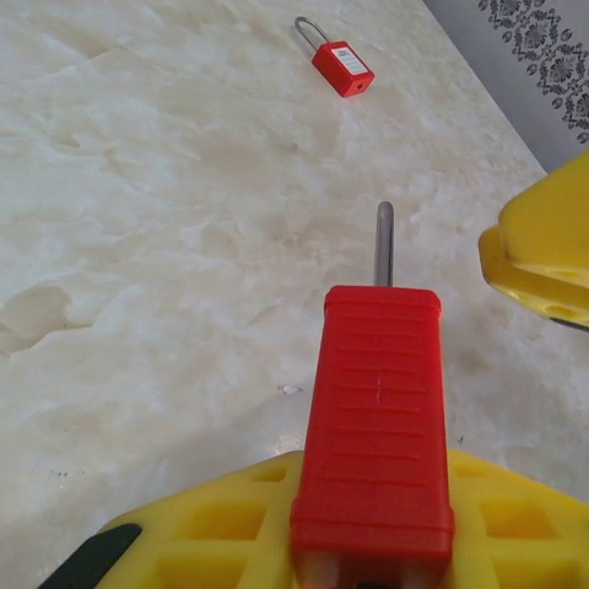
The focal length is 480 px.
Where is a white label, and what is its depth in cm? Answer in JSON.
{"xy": [346, 55], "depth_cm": 43.7}
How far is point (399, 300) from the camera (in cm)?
8.5
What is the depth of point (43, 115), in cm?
26.4
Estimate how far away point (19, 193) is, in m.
0.237
